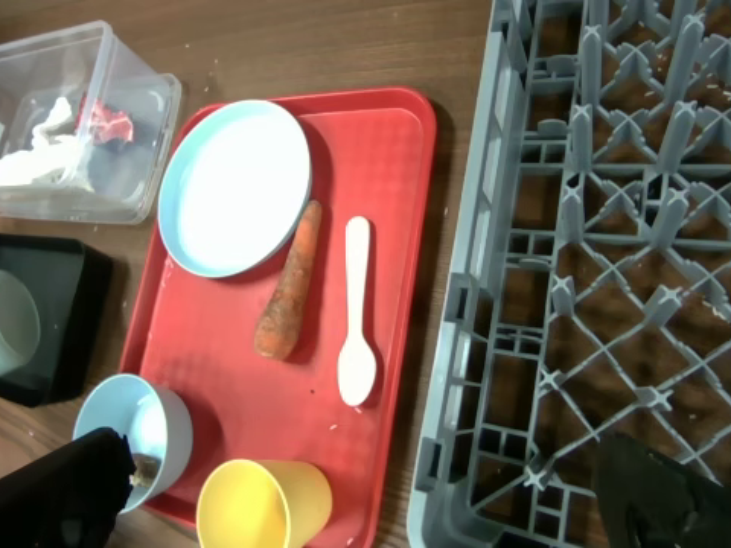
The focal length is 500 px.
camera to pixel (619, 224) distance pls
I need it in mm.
340 mm
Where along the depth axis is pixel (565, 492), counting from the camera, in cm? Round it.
31 cm
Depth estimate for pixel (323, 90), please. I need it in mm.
489 mm
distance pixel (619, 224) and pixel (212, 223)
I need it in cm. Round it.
37 cm
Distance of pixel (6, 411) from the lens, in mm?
575 mm
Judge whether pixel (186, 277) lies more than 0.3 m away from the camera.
yes
